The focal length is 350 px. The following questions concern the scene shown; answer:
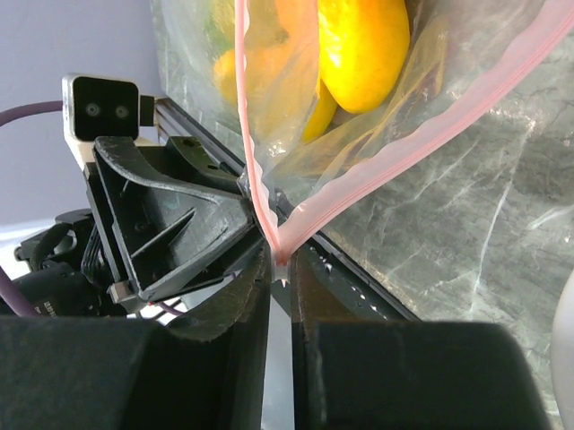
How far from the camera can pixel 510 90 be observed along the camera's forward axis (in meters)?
0.161

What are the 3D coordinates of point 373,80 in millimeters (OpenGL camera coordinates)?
(41, 68, -179)

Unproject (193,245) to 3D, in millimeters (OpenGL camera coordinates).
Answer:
(-49, -15, -171)

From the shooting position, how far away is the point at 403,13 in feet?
0.569

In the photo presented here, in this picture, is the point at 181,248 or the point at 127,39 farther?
the point at 127,39

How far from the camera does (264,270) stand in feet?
0.379

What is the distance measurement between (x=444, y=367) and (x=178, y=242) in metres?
0.165

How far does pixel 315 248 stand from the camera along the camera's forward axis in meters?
0.342

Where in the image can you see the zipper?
(244,113)

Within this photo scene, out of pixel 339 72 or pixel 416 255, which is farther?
pixel 416 255

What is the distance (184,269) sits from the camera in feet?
0.545

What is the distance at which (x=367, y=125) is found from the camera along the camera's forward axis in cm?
22.8

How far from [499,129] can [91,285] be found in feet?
0.894

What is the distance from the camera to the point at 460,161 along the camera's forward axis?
192 mm

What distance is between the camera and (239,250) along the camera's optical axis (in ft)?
0.612

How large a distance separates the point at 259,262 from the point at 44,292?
0.612 feet

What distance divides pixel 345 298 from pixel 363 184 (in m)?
0.183

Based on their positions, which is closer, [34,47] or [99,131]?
[99,131]
